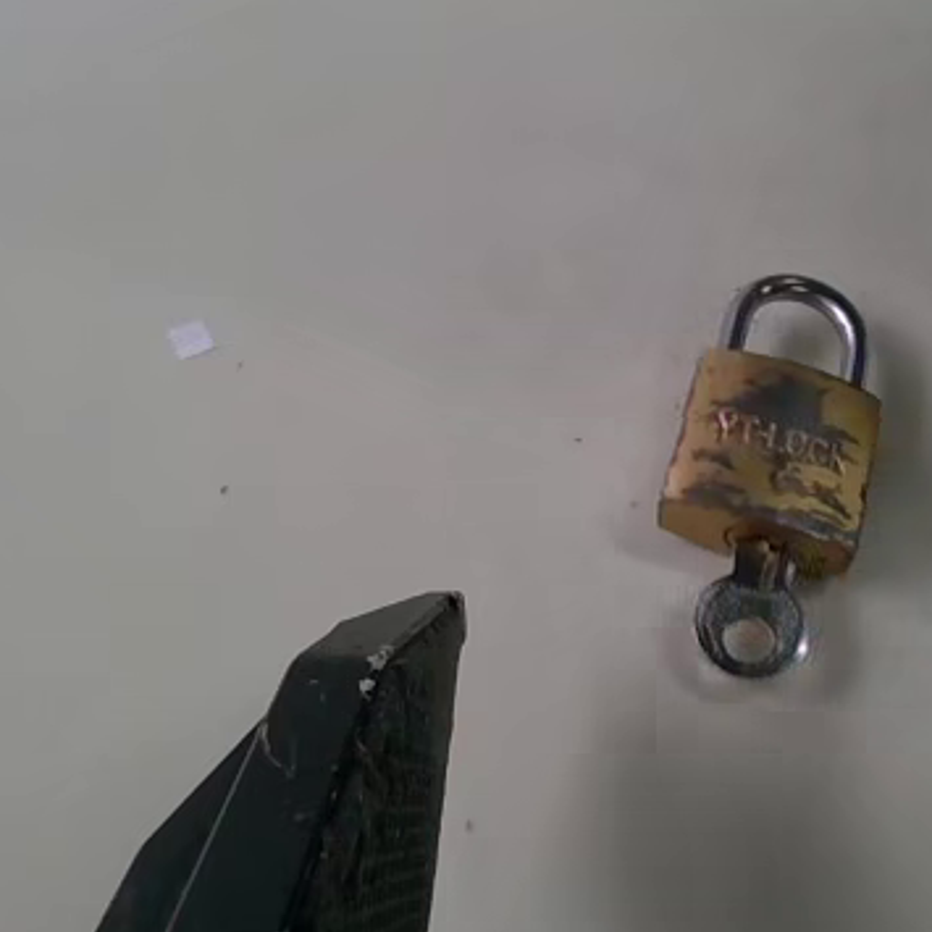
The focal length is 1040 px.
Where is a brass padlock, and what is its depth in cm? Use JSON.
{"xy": [767, 476], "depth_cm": 12.0}
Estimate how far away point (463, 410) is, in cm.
13.4
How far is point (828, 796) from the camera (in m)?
0.113
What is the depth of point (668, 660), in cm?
12.1
